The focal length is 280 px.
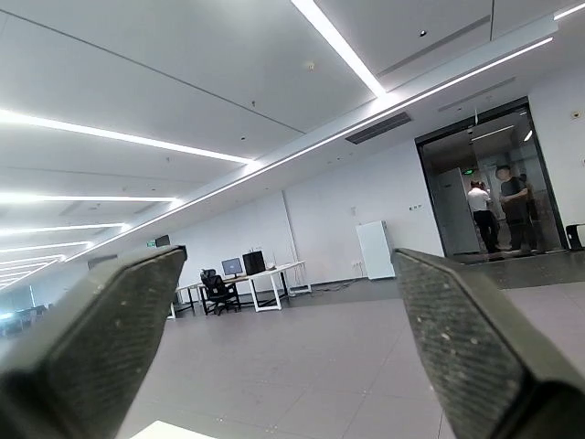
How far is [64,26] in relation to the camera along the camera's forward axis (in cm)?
157.8

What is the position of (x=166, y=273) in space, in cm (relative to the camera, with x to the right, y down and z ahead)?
(-3.6, 1.1, 8.1)

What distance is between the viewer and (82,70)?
192.6cm

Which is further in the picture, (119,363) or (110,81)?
(110,81)

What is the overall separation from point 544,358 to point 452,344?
19mm

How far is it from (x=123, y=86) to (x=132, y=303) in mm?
2719

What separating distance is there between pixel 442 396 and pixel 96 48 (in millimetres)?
2490

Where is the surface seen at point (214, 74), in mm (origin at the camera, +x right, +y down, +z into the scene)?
(-633, -1328, 2298)

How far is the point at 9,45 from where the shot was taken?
1578mm

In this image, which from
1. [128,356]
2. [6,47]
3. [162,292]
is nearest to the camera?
[128,356]

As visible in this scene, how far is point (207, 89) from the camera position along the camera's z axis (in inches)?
95.97

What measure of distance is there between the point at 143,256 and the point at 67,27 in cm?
233.2

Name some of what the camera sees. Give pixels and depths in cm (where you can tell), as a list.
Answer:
- pale wall (334, 224)
- plain white ceiling (138, 74): 208.7 cm

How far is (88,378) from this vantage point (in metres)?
0.045

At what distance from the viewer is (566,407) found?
39 millimetres

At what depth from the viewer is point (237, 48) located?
2.086 m

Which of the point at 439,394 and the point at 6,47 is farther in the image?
the point at 6,47

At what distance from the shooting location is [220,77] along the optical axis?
2.341 metres
